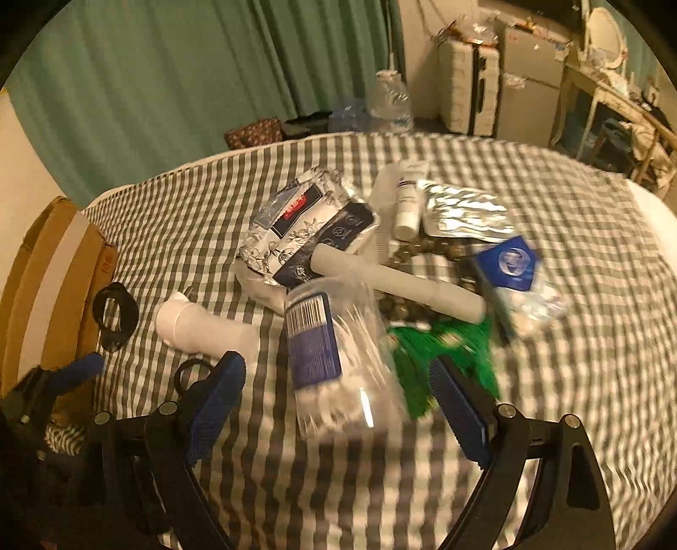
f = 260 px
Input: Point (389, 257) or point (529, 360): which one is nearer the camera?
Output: point (529, 360)
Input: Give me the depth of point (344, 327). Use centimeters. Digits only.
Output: 13.1
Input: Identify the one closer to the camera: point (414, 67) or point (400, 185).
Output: point (400, 185)
